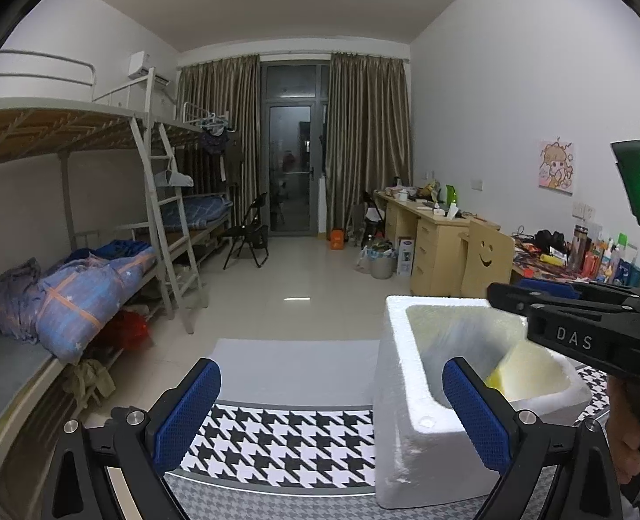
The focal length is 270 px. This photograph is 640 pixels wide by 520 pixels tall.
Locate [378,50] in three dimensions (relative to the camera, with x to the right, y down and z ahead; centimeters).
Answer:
(76.6, -294.7, 288.4)

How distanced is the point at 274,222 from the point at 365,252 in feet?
5.72

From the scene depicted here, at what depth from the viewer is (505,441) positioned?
1.93 inches

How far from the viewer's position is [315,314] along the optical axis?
191.8 centimetres

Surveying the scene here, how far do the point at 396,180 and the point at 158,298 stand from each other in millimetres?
2978

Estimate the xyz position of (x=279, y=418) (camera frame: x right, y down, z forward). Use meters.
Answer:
(-0.053, 0.199, 0.298)

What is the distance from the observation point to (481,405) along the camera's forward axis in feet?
0.22

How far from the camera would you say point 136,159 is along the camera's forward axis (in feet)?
7.89

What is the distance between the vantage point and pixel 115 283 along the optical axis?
0.95 m

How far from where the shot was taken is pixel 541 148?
44.67 inches

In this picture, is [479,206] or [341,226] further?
[341,226]

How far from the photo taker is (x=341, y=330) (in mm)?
1732

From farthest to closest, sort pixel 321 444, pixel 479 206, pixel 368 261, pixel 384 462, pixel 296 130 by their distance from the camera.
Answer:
pixel 296 130
pixel 368 261
pixel 479 206
pixel 321 444
pixel 384 462

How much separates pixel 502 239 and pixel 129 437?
1211mm

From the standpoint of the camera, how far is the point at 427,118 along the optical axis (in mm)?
2765

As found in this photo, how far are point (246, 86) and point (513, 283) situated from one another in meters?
3.65

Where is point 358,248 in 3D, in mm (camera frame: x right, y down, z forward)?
(480, -148, 3389)

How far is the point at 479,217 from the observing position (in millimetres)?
1930

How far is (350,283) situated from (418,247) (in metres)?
0.71

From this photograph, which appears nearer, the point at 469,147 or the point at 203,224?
the point at 469,147

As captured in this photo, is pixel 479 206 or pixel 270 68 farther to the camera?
pixel 270 68

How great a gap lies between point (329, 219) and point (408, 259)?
1.48 meters

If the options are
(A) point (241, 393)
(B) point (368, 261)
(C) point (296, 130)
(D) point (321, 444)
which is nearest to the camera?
(D) point (321, 444)
